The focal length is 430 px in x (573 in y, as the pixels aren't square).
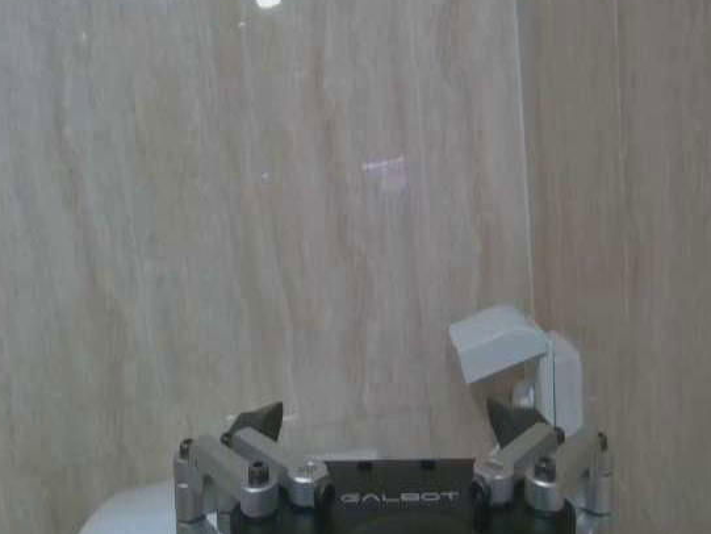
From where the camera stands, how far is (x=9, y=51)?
67.7cm

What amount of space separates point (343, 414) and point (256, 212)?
10.94 inches

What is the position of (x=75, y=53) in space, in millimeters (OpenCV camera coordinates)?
(-424, -242, 670)

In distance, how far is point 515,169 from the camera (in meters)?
0.65

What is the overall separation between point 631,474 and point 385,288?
1.205 feet

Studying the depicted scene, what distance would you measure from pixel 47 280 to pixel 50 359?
9.7 centimetres

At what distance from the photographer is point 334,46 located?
648mm

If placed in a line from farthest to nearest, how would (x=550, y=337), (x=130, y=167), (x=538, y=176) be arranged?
(x=130, y=167) → (x=538, y=176) → (x=550, y=337)

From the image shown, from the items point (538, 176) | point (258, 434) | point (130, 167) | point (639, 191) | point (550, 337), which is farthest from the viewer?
point (130, 167)

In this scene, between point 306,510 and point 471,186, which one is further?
point 471,186

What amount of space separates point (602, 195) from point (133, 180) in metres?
0.65

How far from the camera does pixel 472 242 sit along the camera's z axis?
660 mm

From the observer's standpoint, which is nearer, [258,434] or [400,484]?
[400,484]

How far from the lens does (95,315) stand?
692mm

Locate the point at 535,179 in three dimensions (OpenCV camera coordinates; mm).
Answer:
(264, -96, 619)

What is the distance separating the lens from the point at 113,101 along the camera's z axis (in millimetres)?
668

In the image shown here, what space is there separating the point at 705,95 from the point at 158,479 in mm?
800

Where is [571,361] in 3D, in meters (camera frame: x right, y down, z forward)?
(0.268, 0.088, 0.519)

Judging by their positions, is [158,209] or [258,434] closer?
[258,434]

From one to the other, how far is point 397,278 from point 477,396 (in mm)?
196

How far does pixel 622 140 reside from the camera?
16.33 inches

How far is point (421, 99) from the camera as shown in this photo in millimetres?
647

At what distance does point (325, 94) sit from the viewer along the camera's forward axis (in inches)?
25.65
